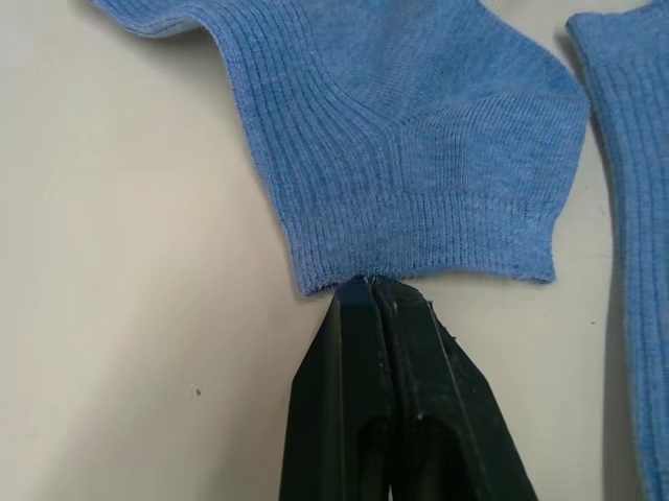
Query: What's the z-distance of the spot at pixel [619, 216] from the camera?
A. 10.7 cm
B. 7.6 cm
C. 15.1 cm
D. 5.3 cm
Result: A
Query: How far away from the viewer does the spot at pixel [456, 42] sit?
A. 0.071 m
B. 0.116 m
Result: B
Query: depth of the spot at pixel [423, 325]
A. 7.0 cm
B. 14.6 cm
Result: A
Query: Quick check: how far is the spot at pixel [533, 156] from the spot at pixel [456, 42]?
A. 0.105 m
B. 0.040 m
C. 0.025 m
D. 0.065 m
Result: B
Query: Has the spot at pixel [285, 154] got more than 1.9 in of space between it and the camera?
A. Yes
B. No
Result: A
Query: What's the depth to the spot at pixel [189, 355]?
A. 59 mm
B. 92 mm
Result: B
